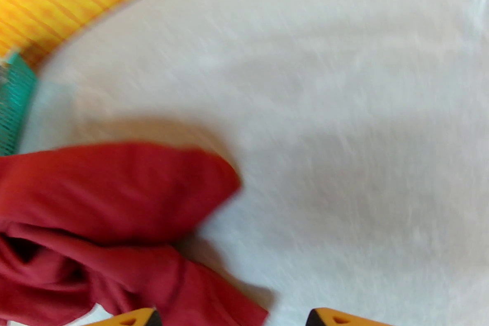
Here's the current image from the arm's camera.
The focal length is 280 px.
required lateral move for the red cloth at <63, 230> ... Left.
